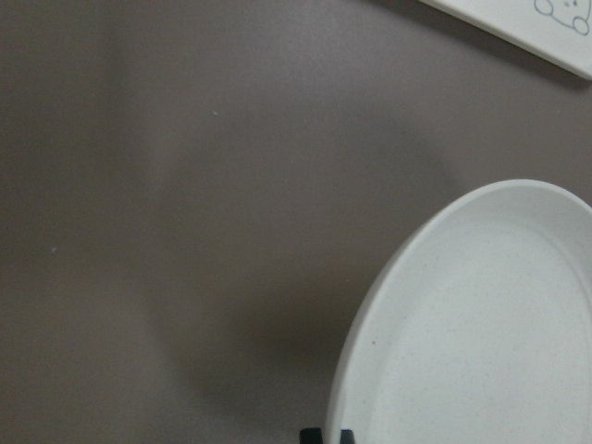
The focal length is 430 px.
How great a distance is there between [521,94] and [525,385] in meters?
0.201

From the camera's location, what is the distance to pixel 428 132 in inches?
10.93

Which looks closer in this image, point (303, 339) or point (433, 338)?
point (433, 338)

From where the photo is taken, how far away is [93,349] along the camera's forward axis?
0.672 feet

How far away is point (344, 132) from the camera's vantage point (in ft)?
0.834

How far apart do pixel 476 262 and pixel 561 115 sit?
0.195 m

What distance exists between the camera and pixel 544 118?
318 mm

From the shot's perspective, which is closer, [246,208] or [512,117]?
[246,208]

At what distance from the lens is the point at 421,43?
27.2 cm

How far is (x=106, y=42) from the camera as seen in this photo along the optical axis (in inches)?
8.00

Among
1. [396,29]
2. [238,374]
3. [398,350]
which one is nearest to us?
[398,350]

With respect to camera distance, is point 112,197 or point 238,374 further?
point 238,374

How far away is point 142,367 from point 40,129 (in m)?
0.122

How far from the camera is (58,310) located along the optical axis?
0.199 meters

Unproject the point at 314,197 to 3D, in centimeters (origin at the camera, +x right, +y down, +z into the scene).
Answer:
(1.1, -1.6, 24.8)

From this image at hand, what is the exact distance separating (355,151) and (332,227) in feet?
0.157

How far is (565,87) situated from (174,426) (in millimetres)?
354

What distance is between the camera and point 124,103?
207mm

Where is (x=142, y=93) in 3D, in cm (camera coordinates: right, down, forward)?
(-7.5, -6.4, 21.1)

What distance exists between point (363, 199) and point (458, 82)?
0.106 m

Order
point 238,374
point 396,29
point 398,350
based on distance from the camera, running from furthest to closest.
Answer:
1. point 396,29
2. point 238,374
3. point 398,350

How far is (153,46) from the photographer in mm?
212

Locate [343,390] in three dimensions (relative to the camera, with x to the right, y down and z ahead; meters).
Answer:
(0.017, 0.061, 0.159)
